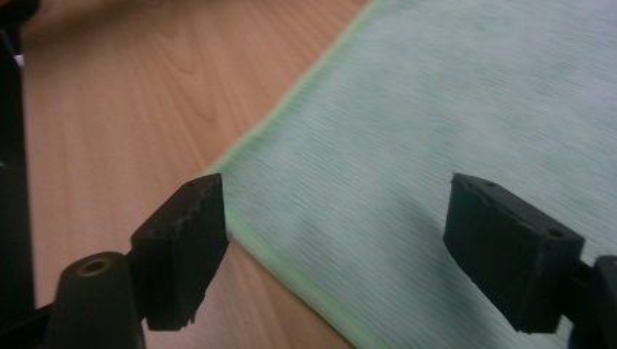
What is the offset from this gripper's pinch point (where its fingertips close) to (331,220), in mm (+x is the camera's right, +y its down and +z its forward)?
(1, 12, 18)

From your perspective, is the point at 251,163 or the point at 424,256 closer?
the point at 424,256

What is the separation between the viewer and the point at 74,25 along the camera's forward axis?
0.736 ft

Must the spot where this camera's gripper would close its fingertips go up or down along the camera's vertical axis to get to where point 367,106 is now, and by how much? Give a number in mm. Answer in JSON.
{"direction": "up", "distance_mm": 39}

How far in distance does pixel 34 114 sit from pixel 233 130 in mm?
130

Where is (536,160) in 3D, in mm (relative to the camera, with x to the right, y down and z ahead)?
(93, -5, 127)

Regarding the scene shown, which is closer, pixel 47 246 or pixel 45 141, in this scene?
pixel 47 246

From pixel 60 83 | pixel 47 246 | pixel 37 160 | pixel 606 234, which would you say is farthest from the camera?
pixel 60 83

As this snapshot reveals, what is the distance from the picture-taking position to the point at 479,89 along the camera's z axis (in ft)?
0.482

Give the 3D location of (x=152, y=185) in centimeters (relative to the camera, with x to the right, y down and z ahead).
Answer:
(-7.4, 0.5, 15.1)

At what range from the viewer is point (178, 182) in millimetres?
149

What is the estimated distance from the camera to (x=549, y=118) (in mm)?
135

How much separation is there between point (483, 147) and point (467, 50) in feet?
0.187

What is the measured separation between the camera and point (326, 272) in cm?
12.1

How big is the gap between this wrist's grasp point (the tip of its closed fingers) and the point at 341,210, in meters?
0.021

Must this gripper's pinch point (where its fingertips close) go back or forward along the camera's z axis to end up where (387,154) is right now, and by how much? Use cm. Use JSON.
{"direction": "forward", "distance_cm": 2.7}

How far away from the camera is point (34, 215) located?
0.153 metres

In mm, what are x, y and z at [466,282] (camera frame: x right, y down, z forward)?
(56, 39, 112)

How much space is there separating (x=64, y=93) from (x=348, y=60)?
6.78 inches

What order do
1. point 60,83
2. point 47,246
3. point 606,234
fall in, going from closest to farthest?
point 606,234 < point 47,246 < point 60,83

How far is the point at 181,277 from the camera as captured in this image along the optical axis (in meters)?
0.068

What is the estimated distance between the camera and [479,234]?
80 millimetres

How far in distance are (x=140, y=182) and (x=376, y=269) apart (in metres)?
0.116

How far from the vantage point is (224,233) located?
0.094 m

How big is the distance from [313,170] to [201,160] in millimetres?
55

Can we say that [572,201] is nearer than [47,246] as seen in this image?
Yes
